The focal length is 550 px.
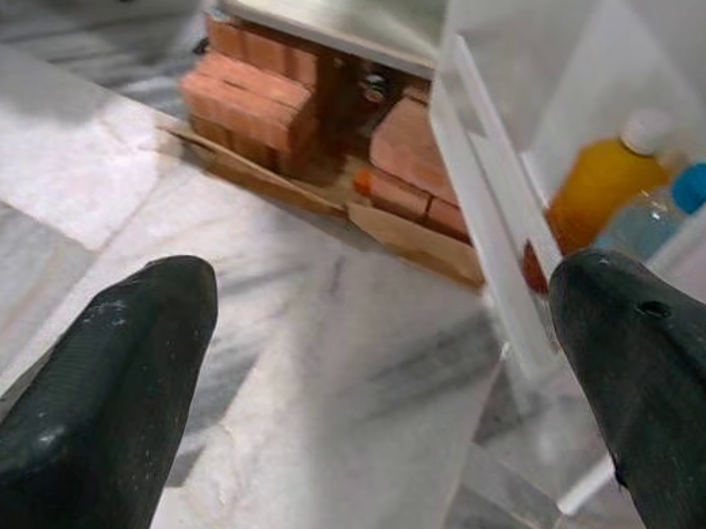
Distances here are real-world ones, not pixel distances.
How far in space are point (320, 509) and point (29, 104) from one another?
0.910m

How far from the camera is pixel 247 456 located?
0.734 metres

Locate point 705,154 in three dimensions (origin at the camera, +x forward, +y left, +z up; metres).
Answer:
(0.327, -0.212, 0.066)

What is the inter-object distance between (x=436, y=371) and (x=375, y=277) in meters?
0.175

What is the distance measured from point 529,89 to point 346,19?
36.9 centimetres

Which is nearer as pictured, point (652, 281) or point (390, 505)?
point (652, 281)

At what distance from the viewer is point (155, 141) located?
3.275 feet

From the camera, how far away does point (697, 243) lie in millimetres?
254

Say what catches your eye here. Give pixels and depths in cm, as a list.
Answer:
- blue-capped bottle [654, 215]: 33.3 cm
- orange bottle [600, 186]: 38.7 cm

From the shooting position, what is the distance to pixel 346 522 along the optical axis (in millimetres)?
696

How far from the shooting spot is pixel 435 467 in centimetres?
72.8

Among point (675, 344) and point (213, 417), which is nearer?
point (675, 344)

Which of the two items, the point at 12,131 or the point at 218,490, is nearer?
the point at 218,490

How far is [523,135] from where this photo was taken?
575mm

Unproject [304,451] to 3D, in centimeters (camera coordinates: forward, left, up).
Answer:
(73.9, 6.5, -24.9)

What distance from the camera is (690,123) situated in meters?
0.335

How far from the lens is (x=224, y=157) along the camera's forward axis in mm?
919

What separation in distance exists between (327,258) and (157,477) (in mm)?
808
